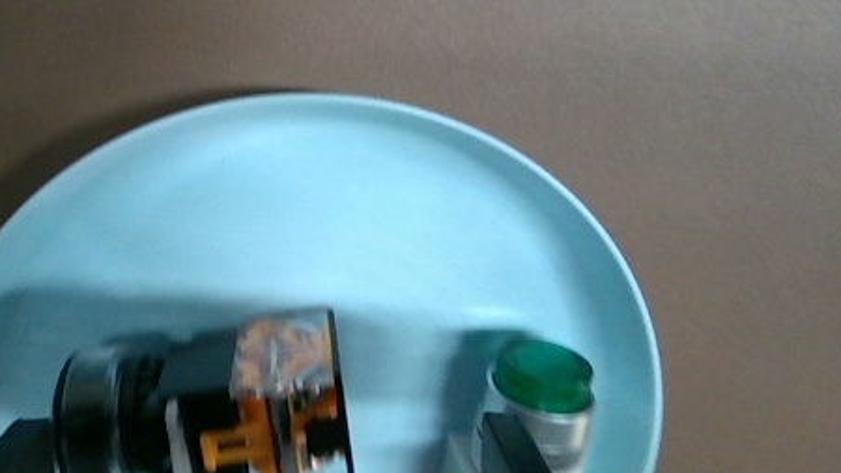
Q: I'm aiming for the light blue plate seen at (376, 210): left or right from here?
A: right
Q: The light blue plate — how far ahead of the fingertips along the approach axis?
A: about 2.2 cm
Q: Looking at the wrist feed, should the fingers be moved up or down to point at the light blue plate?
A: up
